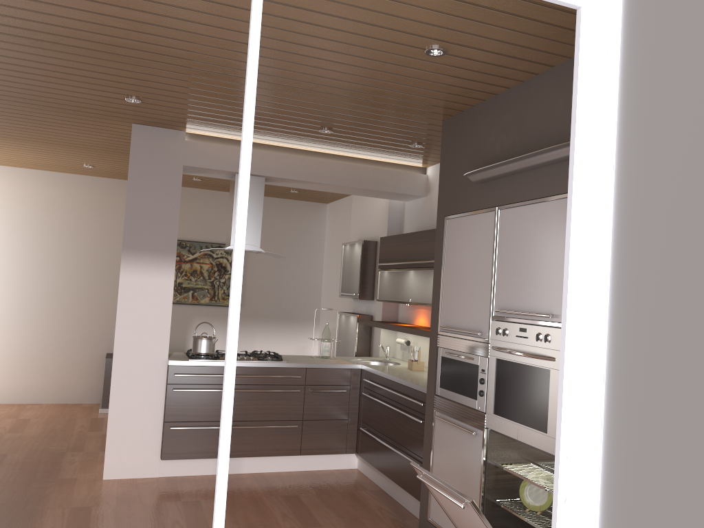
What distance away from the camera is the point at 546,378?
290 centimetres

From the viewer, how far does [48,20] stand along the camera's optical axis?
2877 mm

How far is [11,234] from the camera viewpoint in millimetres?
6978

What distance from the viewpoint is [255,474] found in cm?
492

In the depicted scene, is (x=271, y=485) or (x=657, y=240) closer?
(x=657, y=240)

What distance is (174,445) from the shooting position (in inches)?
184

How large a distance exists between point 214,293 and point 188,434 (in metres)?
3.22

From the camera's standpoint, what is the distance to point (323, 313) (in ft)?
26.6

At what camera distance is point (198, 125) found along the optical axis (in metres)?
4.61

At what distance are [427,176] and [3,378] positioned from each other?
5.28 m

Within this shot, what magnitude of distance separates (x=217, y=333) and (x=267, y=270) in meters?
1.03

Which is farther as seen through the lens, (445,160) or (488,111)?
(445,160)

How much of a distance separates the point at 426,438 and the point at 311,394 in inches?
53.8

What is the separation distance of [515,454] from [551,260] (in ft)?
3.85

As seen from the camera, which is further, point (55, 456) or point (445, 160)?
point (55, 456)

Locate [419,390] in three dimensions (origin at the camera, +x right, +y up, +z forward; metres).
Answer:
(0.46, -0.87, 4.20)

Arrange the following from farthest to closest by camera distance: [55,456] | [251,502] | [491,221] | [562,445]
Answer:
[55,456]
[251,502]
[491,221]
[562,445]

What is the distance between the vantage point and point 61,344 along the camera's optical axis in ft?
23.4

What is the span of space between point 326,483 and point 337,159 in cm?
268

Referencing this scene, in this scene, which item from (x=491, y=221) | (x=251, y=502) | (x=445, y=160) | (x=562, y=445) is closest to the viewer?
(x=562, y=445)

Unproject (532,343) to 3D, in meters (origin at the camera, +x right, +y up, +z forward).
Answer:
(0.89, -0.39, 3.02)

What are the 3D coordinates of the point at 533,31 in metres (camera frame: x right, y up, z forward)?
(0.79, 1.01, 2.65)

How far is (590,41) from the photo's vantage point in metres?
1.97
